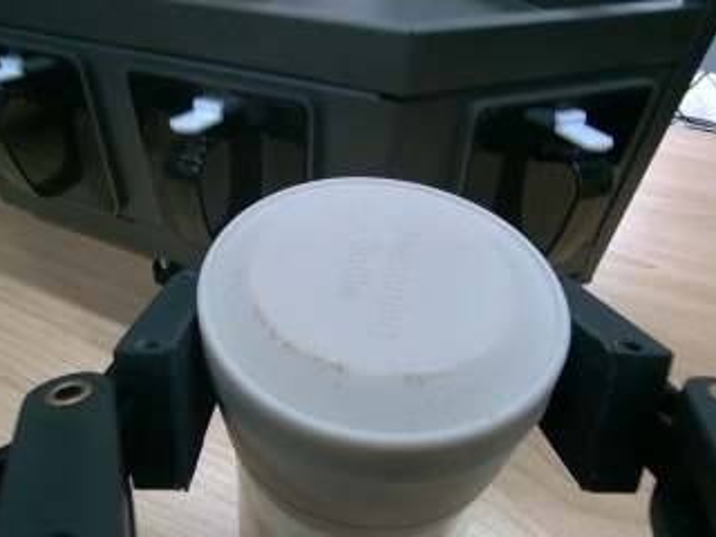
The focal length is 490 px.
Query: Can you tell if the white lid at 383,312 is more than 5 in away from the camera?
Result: No.
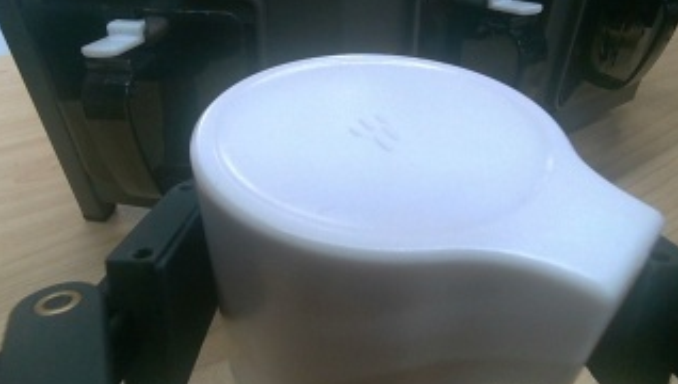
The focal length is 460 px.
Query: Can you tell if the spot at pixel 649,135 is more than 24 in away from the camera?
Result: No.
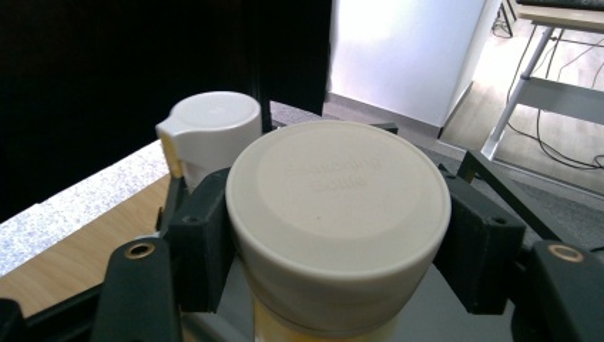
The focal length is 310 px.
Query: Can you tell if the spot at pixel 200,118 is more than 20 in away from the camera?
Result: No.
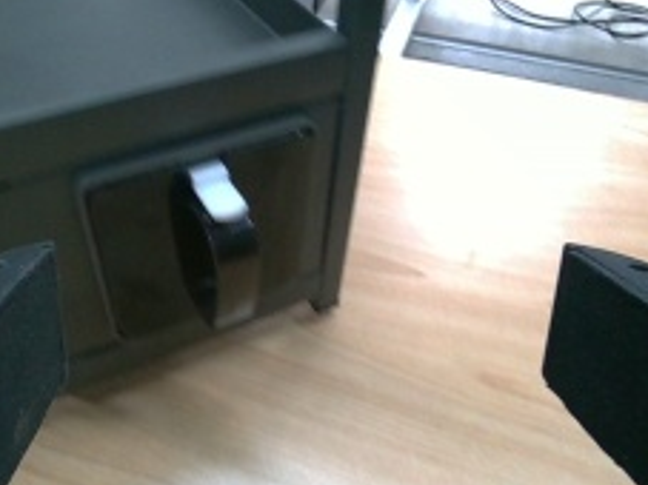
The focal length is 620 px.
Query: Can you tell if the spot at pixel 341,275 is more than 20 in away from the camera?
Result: No.
